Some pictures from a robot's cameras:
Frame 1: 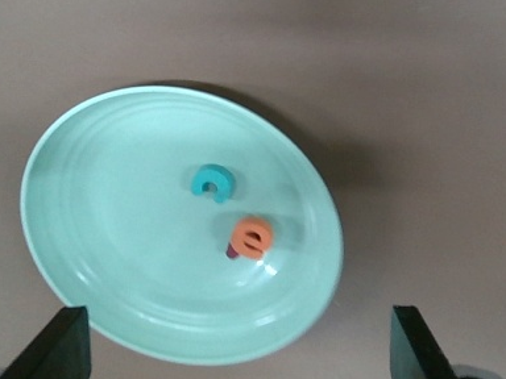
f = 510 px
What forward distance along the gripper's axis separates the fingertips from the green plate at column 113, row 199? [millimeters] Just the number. 159
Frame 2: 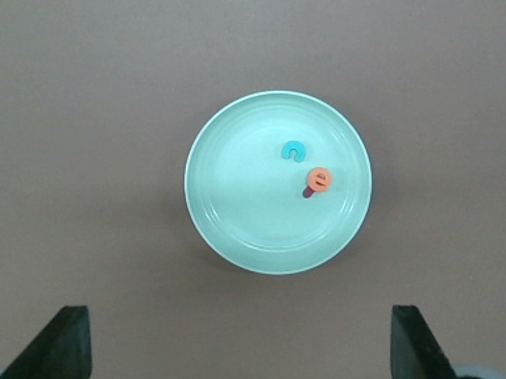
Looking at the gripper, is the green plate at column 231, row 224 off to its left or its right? left
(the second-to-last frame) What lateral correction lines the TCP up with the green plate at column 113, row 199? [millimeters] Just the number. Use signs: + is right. -91
